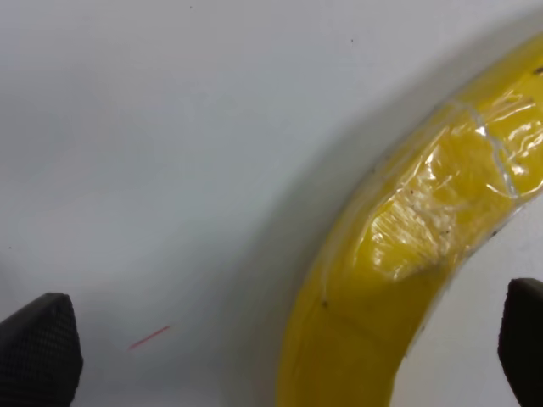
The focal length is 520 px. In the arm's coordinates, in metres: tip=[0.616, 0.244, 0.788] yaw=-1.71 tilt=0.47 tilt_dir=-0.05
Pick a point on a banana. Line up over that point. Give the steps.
Banana: at (462, 173)
Going straight down, the gripper lands at: (291, 310)
Gap right in the picture: about 0.044 m
Gap up in the picture: about 0.035 m
Picture right, in the arm's axes = (cos(yaw), sin(yaw)) = (cos(-1.71), sin(-1.71)) = (-0.139, -0.990)
Picture up, in the arm's axes = (-sin(yaw), cos(yaw)) = (0.990, -0.139)
Move = gap right * picture right + gap up * picture up = 0.044 * (-0.139, -0.990) + 0.035 * (0.990, -0.139) = (0.029, -0.048) m
Goal = tip + move = (0.616, 0.244) + (0.029, -0.048) = (0.645, 0.196) m
Length of the move = sqrt(0.029^2 + (-0.048)^2) = 0.056 m
Lined up to begin with (within 0.02 m)? 0.056 >= 0.02, so no
